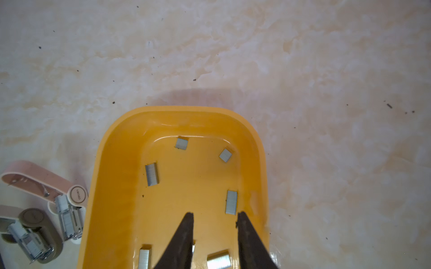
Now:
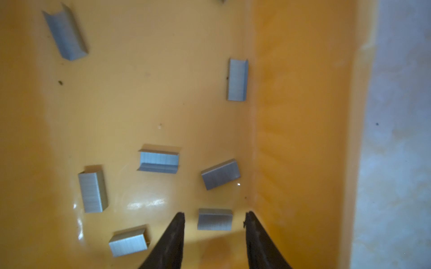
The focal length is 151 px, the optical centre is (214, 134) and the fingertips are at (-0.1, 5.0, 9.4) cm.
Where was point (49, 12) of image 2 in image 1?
[146, 163]
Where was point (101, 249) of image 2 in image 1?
out of view
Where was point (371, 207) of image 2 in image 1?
out of view
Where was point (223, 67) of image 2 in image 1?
[224, 194]
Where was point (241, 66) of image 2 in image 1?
[233, 194]
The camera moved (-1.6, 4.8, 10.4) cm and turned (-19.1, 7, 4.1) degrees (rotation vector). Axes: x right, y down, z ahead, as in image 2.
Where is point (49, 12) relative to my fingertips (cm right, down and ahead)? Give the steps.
In image 1: (146, 163)
Lens distortion: small, but non-square pixels can throw off triangulation
Depth ≈ 9.2 cm
Right of the camera ≈ -10.1 cm
Down from the camera ≈ -7.0 cm
Offset = (right, down, depth) − fingertips = (-10.1, -7.0, 9.2) − (-0.1, 5.0, 9.4) = (-10.0, -12.0, -0.2) cm
Between the fingers? no
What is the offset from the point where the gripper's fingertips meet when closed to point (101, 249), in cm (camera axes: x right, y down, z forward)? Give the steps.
In image 1: out of view, so can't triangulate
Depth ≈ 11.7 cm
Right of the camera ≈ -8.8 cm
Down from the camera ≈ 8.4 cm
Offset = (right, down, depth) − fingertips = (-8.8, 8.4, 11.7) − (-0.1, 5.0, 9.4) = (-8.7, 3.4, 2.3) cm
Between the fingers? no
